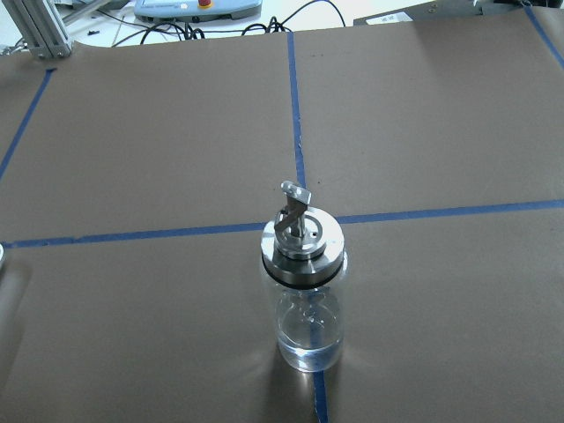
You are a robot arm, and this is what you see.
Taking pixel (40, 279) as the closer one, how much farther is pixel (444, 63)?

183 mm

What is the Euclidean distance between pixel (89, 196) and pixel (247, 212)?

201 mm

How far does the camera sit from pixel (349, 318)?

389 mm

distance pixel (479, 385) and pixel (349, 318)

122 mm

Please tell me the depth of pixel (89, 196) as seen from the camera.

504 mm

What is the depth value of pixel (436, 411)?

337 mm

